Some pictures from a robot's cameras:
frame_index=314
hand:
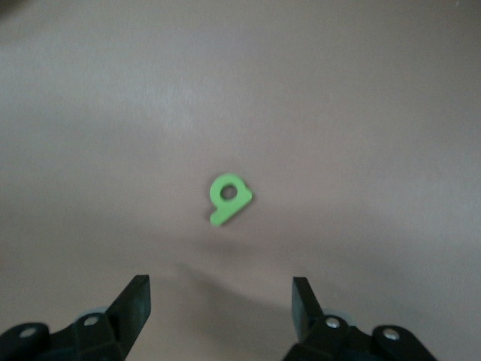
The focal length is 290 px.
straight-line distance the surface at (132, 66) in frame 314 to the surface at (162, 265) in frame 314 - 0.138 m
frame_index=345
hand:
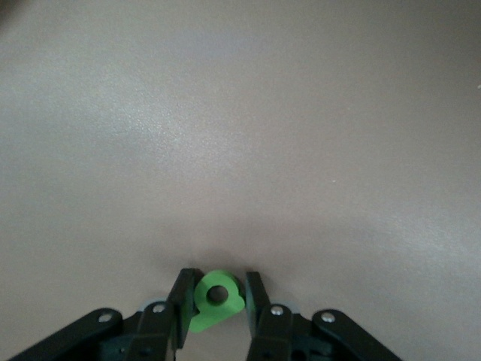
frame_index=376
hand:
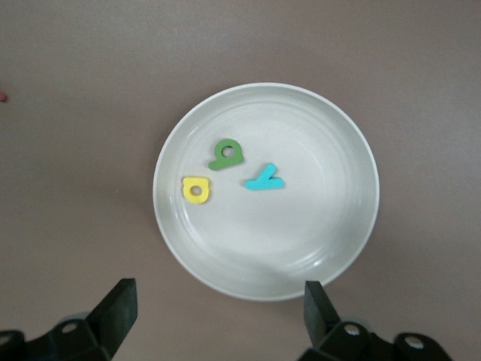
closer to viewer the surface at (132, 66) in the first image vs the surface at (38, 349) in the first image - the surface at (38, 349) in the first image
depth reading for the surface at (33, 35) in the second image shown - 0.167 m
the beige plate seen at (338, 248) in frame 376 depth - 0.273 m
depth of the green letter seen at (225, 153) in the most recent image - 0.269 m
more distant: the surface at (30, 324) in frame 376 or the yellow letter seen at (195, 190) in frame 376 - the surface at (30, 324) in frame 376
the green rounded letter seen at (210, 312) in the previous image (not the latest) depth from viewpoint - 0.149 m
